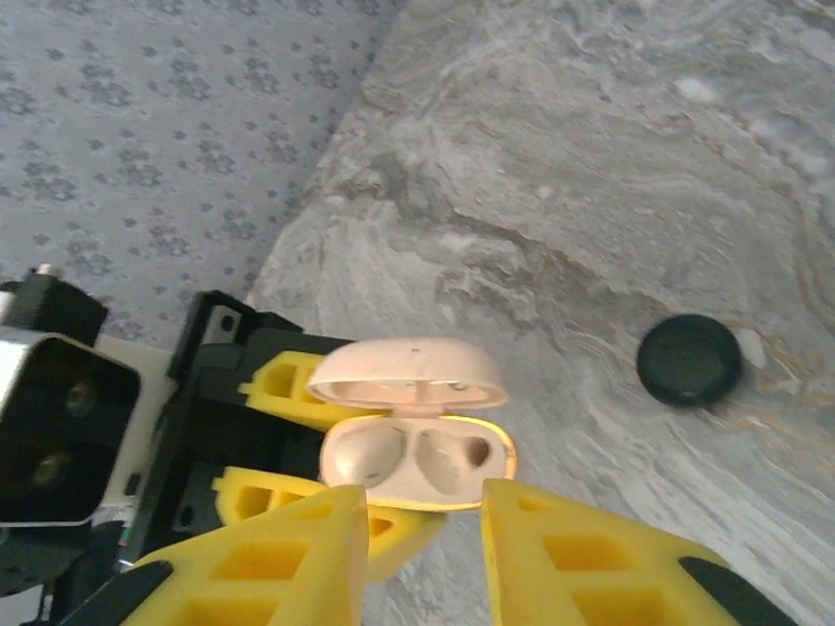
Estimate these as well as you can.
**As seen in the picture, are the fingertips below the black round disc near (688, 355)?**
Yes

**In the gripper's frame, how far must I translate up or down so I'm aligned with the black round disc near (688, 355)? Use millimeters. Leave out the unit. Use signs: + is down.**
56

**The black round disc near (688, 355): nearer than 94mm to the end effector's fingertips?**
No

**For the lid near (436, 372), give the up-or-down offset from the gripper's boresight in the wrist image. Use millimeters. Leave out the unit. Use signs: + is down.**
-16

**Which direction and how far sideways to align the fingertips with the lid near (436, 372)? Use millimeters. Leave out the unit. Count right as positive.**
2

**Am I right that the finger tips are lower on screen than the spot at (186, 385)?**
Yes

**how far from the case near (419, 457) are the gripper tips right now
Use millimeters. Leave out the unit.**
24

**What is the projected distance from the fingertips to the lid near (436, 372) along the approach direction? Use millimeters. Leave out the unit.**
20

